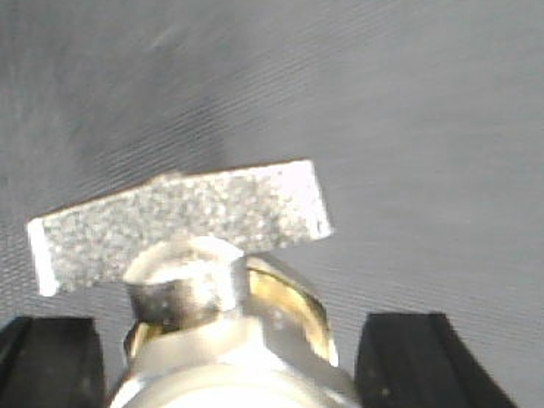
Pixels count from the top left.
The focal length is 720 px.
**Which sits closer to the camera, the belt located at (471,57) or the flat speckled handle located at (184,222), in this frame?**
The flat speckled handle.

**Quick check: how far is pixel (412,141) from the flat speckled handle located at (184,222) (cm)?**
Approx. 11 cm.

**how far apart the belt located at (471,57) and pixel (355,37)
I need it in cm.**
Approx. 3 cm.

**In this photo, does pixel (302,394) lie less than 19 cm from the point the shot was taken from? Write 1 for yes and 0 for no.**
1

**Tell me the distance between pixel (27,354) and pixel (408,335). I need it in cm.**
Approx. 5 cm.

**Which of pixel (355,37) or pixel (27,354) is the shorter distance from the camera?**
Pixel (27,354).

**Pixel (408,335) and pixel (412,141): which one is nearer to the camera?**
Pixel (408,335).

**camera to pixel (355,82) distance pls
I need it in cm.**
Approx. 20 cm.

